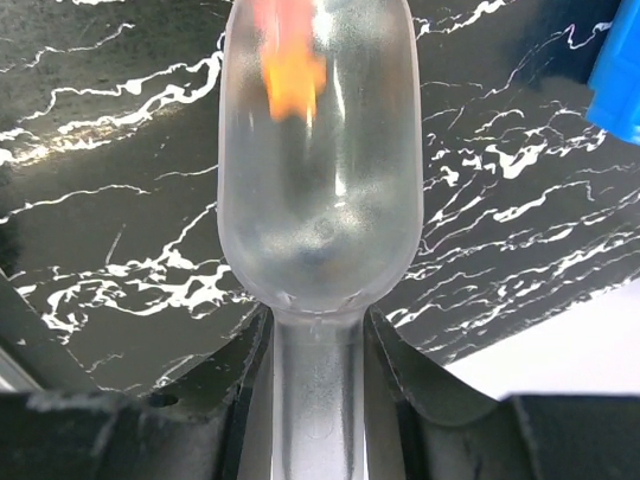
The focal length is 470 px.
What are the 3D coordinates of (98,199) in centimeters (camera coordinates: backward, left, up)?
(-24.7, 11.7, 2.1)

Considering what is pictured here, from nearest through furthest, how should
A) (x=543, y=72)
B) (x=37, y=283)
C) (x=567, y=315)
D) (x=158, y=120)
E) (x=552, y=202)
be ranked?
(x=158, y=120)
(x=37, y=283)
(x=543, y=72)
(x=552, y=202)
(x=567, y=315)

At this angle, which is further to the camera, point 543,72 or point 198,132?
point 543,72

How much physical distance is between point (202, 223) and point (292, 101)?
0.583 ft

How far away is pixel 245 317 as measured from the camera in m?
0.347

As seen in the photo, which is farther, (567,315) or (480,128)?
(567,315)

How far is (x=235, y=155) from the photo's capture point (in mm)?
122

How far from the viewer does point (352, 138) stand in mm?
119

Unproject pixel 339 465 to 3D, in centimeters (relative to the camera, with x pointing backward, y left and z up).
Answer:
(-12.2, -0.5, -6.0)

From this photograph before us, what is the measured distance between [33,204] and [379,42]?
7.89 inches

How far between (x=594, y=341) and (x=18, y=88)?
2.055ft

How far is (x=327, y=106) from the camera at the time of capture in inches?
4.59

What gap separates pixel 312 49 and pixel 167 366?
11.61 inches

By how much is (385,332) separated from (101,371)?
284 mm

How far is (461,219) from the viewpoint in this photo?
371 mm

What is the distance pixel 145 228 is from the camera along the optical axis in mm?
268

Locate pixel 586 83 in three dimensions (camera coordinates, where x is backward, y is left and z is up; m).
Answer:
(-0.329, -0.191, 0.112)

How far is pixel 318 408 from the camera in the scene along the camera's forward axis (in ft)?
0.398

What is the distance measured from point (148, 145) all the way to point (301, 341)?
162 mm

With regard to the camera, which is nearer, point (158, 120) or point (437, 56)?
point (158, 120)

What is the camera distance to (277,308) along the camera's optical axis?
0.124m

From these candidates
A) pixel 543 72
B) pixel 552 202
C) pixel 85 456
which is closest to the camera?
pixel 85 456

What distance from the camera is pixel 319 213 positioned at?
0.387ft
